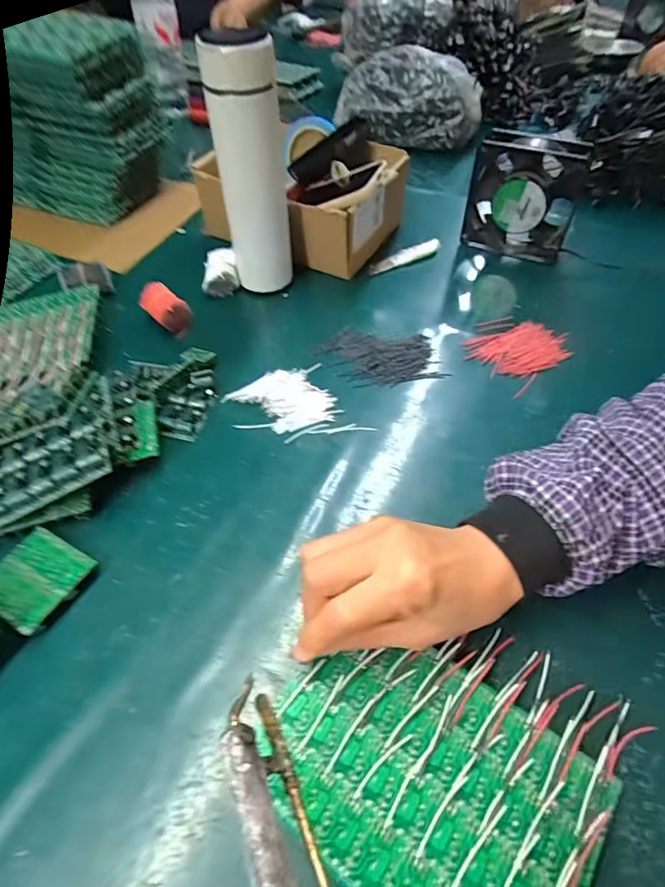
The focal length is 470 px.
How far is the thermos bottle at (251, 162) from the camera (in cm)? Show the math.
Opposite edges: (232, 30), (269, 293)
True span: about 26.3 cm
Span in pixels = sqrt((269 - 232)^2 + (293 - 30)^2) = 266 px
Depth = focal length * true span / span in pixels = 470 * 26.3 / 266 = 46.5 cm
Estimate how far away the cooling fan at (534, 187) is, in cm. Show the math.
Opposite edges: (542, 133), (518, 259)
True span: about 14.6 cm
Span in pixels = sqrt((542 - 518)^2 + (259 - 133)^2) = 128 px
Depth = focal length * true span / span in pixels = 470 * 14.6 / 128 = 53.6 cm
